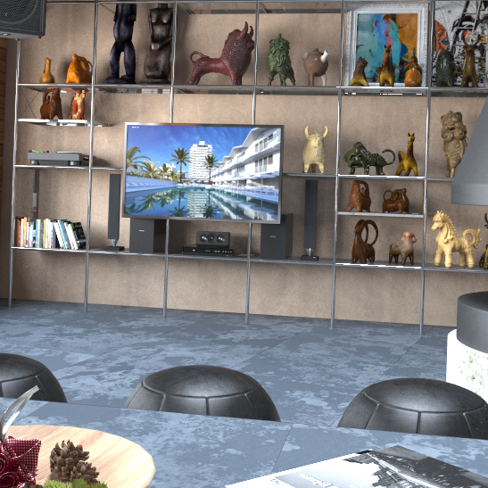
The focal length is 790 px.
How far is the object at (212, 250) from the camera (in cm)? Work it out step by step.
Opposite edges: (182, 249), (235, 252)
Physical size: about 36.8 cm
Apparent size = sqrt((235 - 182)^2 + (252 - 249)^2) = 53 px
Distance = focal length * physical size / apparent size = 790 * 36.8 / 53 = 548.5 cm
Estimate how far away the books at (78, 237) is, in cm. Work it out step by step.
Opposite edges: (76, 222), (84, 249)
Physical size: about 19.8 cm
Apparent size = sqrt((84 - 76)^2 + (249 - 222)^2) = 28 px
Distance = focal length * physical size / apparent size = 790 * 19.8 / 28 = 558.6 cm
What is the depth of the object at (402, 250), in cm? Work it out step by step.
Opposite edges: (404, 232), (404, 265)
Physical size: about 21.6 cm
Apparent size = 265 - 232 = 33 px
Distance = focal length * physical size / apparent size = 790 * 21.6 / 33 = 517.1 cm
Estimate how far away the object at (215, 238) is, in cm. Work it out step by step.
Opposite edges: (196, 239), (230, 240)
Physical size: about 23.5 cm
Apparent size = sqrt((230 - 196)^2 + (240 - 239)^2) = 34 px
Distance = focal length * physical size / apparent size = 790 * 23.5 / 34 = 546.0 cm
